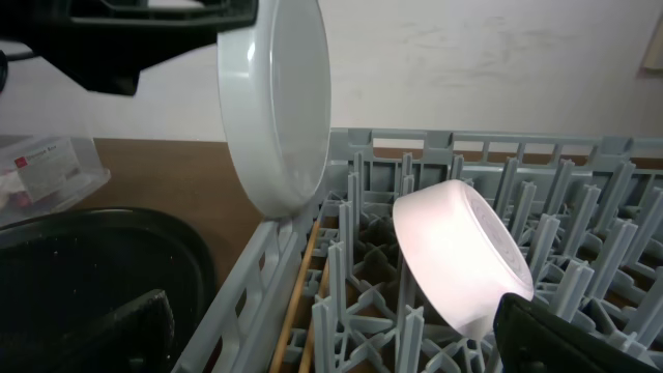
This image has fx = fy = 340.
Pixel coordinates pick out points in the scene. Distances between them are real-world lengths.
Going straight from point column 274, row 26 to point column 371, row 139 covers 0.251 meters.
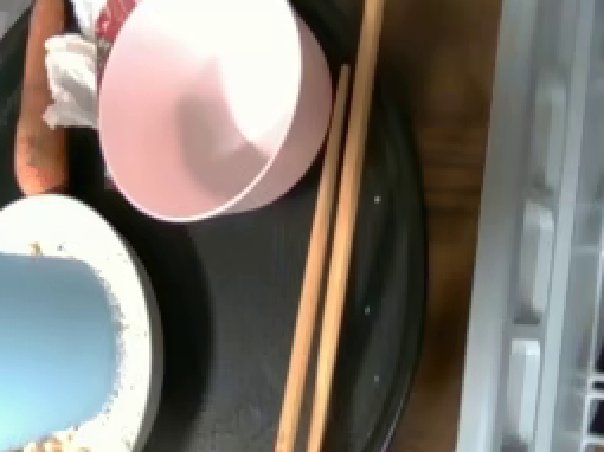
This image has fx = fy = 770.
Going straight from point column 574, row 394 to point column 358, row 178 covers 0.125 meters.
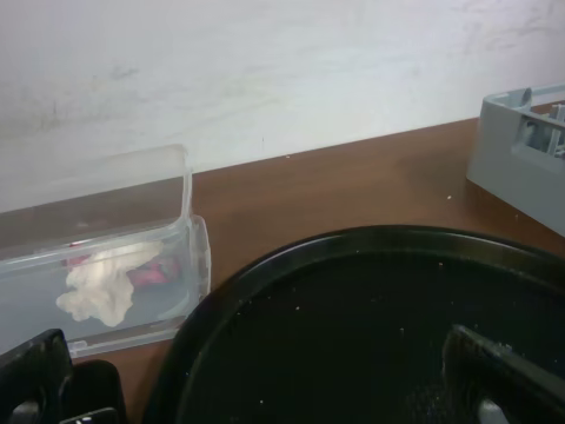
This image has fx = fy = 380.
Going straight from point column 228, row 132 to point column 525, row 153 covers 0.397 meters.
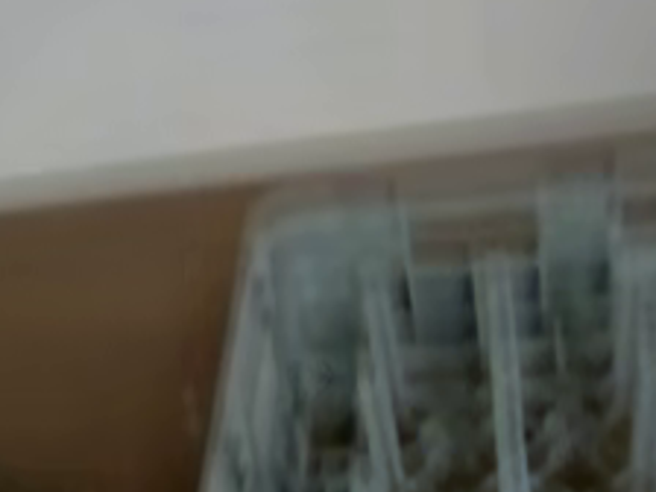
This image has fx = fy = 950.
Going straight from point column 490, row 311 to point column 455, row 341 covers 0.026 meters.
